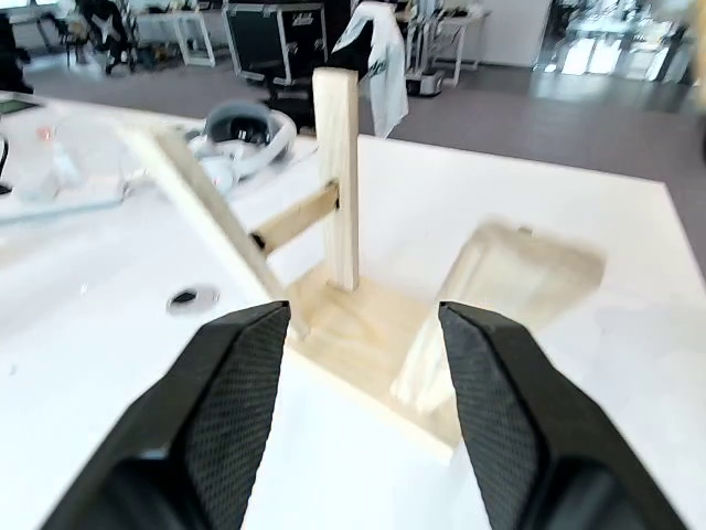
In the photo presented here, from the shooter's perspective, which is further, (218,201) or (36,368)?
(36,368)

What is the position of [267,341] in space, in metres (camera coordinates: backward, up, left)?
(-0.084, -0.013, 0.024)

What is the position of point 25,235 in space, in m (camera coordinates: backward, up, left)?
(-0.515, 0.084, 0.519)

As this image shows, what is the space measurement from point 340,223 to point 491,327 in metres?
0.284

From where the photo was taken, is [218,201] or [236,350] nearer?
[236,350]

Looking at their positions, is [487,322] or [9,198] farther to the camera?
[9,198]

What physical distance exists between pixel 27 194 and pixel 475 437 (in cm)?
73.1

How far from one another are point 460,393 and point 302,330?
0.855ft

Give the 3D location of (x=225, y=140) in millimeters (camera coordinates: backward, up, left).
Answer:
(-709, 314, 285)

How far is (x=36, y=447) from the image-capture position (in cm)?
27.8

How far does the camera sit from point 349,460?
0.851 ft

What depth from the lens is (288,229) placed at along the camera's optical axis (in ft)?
0.837

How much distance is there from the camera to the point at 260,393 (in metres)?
0.079

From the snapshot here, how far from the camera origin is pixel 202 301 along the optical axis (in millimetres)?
398

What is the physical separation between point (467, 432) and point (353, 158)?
0.917 feet

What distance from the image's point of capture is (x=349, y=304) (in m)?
0.368

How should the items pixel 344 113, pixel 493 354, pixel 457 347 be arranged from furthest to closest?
1. pixel 344 113
2. pixel 457 347
3. pixel 493 354

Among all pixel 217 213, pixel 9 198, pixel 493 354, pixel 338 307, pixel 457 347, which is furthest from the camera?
pixel 9 198

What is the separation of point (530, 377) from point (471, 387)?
0.060 ft

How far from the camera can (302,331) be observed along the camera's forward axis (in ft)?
1.086

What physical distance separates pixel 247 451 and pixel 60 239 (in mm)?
622

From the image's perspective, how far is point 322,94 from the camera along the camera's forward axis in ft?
0.916

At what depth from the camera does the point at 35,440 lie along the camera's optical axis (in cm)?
28.3
